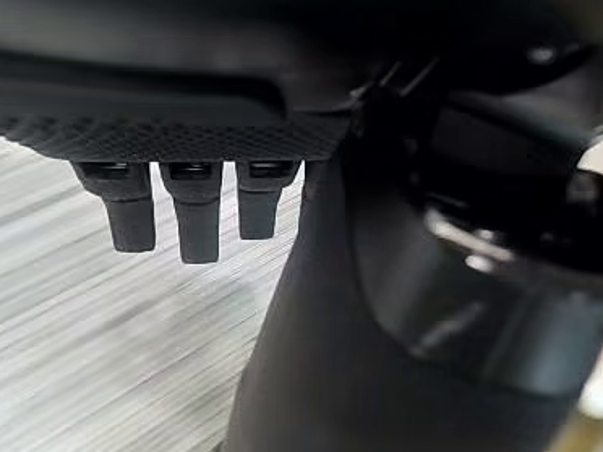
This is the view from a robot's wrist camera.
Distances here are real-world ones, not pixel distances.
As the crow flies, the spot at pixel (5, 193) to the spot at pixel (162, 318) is 21.4 centimeters.
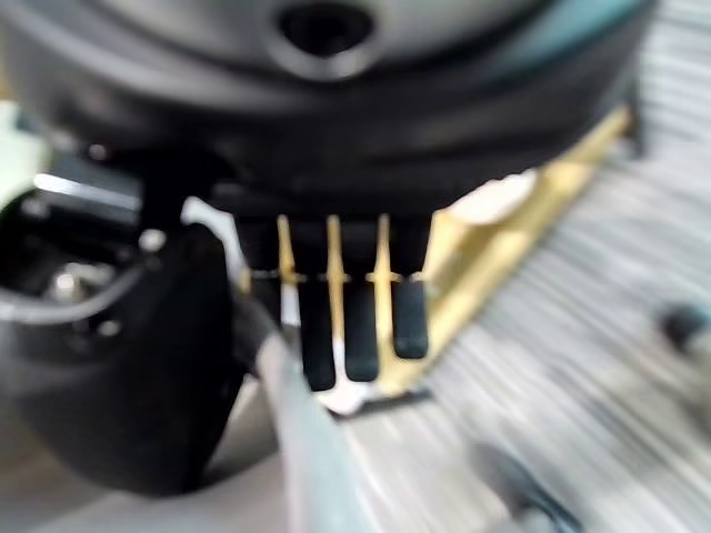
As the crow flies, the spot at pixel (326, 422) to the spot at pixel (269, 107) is 6.3 centimeters.
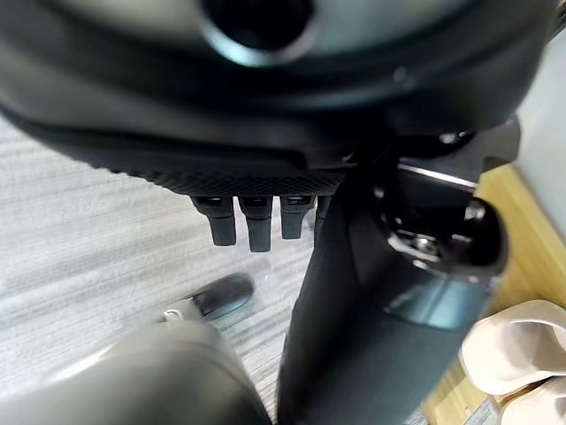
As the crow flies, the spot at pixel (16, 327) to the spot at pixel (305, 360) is 63.9 centimeters.
